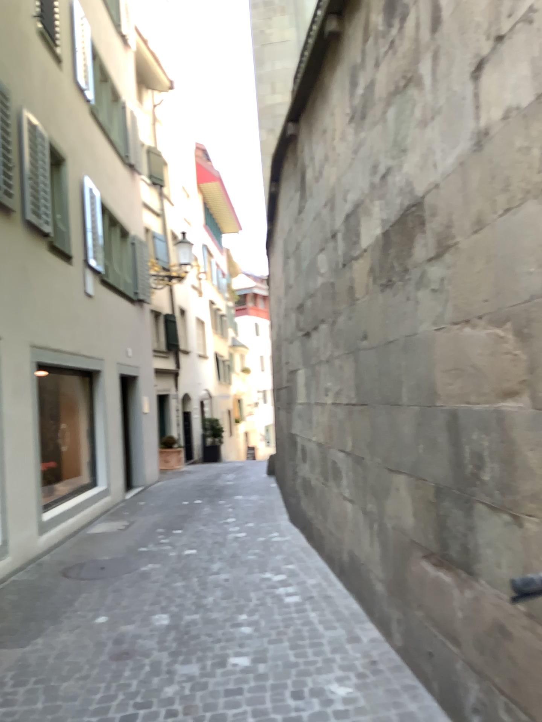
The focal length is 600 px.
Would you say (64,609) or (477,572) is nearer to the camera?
(477,572)

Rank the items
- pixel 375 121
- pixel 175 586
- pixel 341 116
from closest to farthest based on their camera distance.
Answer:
pixel 375 121, pixel 341 116, pixel 175 586

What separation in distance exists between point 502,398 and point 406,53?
1820 millimetres

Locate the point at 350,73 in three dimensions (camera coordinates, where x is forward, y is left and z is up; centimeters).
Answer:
(393, -51, 189)

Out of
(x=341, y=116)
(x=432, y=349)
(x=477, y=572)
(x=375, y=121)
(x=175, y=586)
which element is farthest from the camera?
(x=175, y=586)

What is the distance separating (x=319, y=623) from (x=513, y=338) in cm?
249

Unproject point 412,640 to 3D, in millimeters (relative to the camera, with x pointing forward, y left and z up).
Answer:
(3008, -707, -1422)

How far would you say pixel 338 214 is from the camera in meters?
4.28

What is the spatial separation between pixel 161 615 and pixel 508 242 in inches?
135

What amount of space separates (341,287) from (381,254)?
33.8 inches

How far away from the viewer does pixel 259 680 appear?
3123 millimetres

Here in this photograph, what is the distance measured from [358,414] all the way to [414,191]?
1585 mm

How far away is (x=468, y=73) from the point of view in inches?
90.4

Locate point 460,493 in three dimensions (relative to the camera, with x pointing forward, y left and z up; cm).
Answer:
(247, -78, -56)

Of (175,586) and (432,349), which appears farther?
(175,586)

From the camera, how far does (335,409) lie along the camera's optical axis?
450cm

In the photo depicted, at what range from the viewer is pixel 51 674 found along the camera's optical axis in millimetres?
3451

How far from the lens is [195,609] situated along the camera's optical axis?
419cm

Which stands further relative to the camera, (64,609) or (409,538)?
(64,609)

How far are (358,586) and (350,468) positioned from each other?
789 mm

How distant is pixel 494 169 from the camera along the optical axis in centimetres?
213

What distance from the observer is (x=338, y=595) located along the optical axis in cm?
421

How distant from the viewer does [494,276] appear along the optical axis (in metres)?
2.15
